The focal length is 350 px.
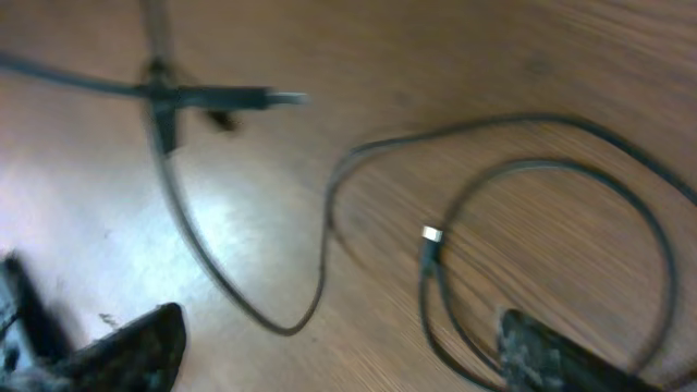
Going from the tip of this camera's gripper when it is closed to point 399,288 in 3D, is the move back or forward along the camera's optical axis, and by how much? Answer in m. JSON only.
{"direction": "forward", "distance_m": 0.127}

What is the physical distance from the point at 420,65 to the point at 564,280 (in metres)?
0.152

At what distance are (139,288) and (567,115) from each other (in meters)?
0.372

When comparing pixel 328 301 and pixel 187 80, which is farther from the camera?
pixel 187 80

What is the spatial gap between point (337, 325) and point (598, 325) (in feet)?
0.486

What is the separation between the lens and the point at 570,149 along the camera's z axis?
187 millimetres

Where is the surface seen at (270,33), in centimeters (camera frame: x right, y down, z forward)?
(-6.2, -13.5, 29.3)

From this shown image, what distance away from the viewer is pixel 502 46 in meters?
0.208

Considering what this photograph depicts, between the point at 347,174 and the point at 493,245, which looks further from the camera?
the point at 347,174

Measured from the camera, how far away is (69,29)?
44.9 centimetres

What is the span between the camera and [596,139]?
0.598ft

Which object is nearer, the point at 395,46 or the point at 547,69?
the point at 547,69

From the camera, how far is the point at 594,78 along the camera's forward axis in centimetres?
18.6

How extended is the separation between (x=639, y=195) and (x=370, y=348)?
0.559ft

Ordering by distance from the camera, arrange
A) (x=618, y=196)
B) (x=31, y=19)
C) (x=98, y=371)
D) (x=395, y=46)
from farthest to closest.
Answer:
(x=31, y=19) > (x=395, y=46) > (x=618, y=196) > (x=98, y=371)

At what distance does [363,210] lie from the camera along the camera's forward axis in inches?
9.38

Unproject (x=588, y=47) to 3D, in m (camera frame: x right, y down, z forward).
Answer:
(0.131, -0.079, 0.188)

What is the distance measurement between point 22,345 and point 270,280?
1.030 feet

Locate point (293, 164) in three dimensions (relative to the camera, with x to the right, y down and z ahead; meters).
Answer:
(-0.039, -0.023, 0.268)

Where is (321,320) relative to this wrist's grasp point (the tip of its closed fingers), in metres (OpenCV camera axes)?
(-0.016, 0.052, 0.149)

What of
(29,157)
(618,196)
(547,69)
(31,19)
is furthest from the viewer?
(31,19)

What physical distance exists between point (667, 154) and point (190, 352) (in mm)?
349

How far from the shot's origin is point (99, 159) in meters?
0.388

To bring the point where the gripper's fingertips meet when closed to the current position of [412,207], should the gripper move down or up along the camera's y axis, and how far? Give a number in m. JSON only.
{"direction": "up", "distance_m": 0.027}

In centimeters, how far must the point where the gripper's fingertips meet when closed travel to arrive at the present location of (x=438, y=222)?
13.4

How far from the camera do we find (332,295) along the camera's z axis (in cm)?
24.2

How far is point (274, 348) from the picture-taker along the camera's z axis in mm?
259
